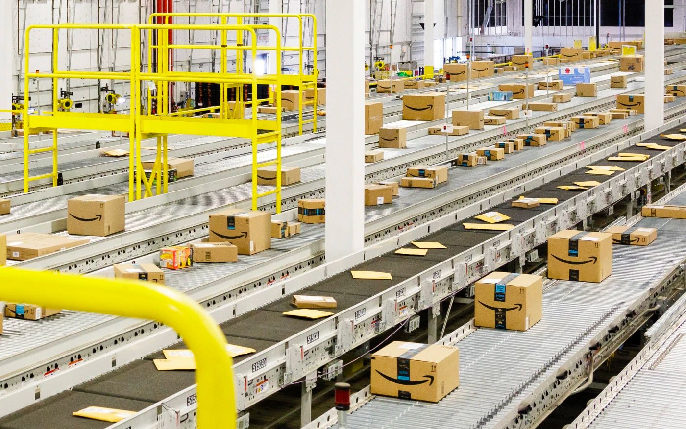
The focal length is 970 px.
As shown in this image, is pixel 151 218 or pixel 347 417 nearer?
pixel 347 417

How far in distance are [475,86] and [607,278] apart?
1285cm

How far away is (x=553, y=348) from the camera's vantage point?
671 cm

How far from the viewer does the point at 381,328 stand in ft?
23.8

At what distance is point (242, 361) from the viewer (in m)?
5.55

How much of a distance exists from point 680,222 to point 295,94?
8602 mm

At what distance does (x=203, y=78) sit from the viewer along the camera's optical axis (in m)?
10.8

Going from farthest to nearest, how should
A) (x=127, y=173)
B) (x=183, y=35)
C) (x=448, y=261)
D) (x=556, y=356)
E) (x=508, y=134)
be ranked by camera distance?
(x=183, y=35), (x=508, y=134), (x=127, y=173), (x=448, y=261), (x=556, y=356)

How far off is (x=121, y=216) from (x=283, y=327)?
3127 mm

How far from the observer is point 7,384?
5.90m

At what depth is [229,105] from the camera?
618 inches

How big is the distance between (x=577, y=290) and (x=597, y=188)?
3362mm

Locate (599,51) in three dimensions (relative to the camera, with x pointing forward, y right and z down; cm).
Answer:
(2802, 742, -474)

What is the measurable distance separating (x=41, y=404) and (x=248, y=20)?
70.6ft

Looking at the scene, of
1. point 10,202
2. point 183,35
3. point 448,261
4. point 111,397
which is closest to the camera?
point 111,397

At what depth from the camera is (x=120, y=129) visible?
1101 cm

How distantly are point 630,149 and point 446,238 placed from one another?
6009 millimetres

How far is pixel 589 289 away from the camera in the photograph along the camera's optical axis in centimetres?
831

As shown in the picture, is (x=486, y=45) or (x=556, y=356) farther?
(x=486, y=45)

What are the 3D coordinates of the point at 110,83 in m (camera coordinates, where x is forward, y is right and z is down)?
(21.64, -5.20, -2.93)

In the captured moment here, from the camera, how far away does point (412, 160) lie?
13.8m

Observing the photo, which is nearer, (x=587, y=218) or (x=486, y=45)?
(x=587, y=218)

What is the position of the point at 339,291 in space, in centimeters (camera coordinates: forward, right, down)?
(781, -3, 62)
